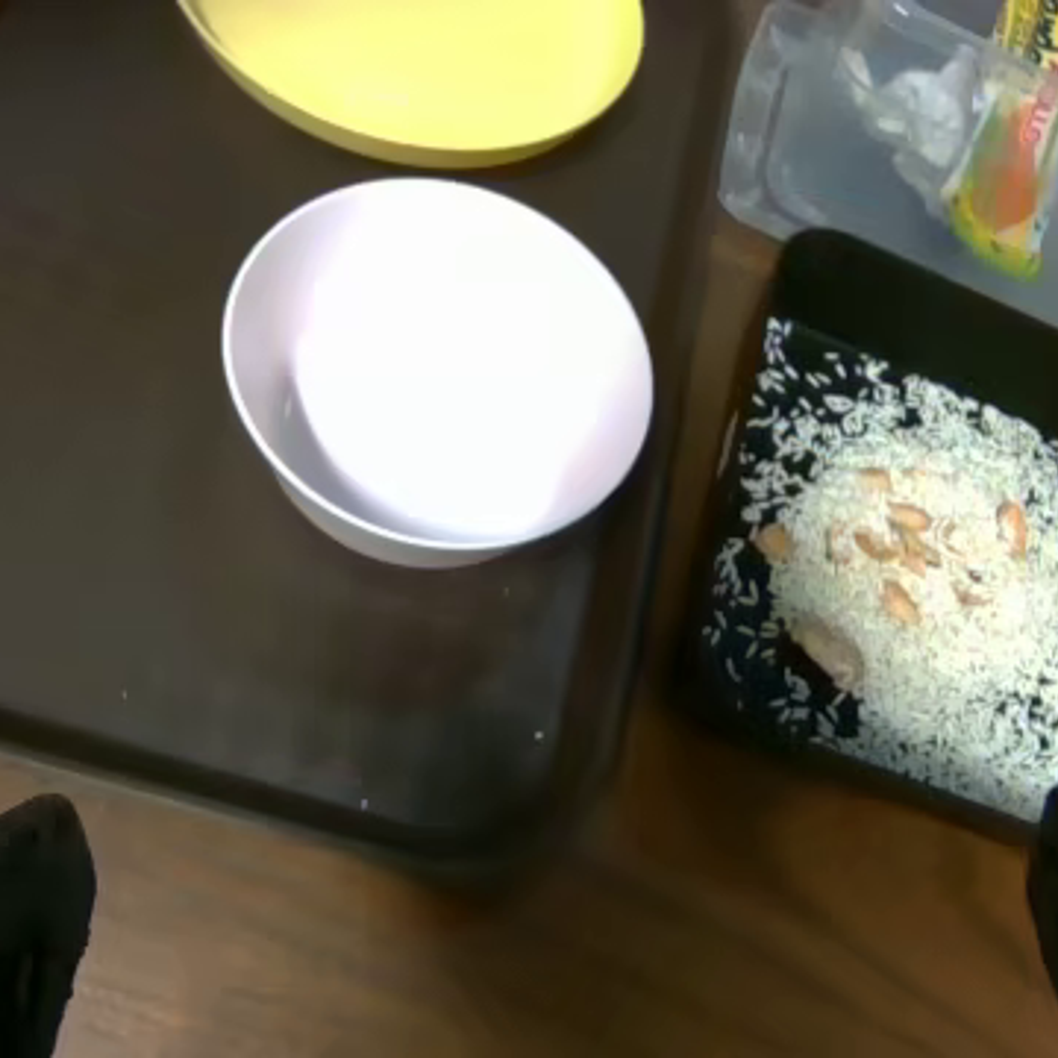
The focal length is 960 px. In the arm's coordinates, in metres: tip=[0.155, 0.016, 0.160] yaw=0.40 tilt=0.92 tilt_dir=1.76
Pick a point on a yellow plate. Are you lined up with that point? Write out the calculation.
Yellow plate: pixel (436, 83)
Where the gripper would land, going straight down: (367, 947)
Error right in the image: about -0.001 m
Error up in the image: about 0.302 m
Image right, in the arm's axes = (cos(yaw), sin(yaw)) = (cos(0.40), sin(0.40)) = (0.921, 0.389)
Image up, in the arm's axes = (-sin(yaw), cos(yaw)) = (-0.389, 0.921)
Move = error right * image right + error up * image up = -0.001 * (0.921, 0.389) + 0.302 * (-0.389, 0.921) = (-0.118, 0.278) m
Target = tip + move = (0.155, 0.016) + (-0.118, 0.278) = (0.037, 0.294) m
Length of the move = sqrt((-0.118)^2 + 0.278^2) = 0.302 m
Lined up (within 0.02 m)? 0.302 >= 0.02, so no
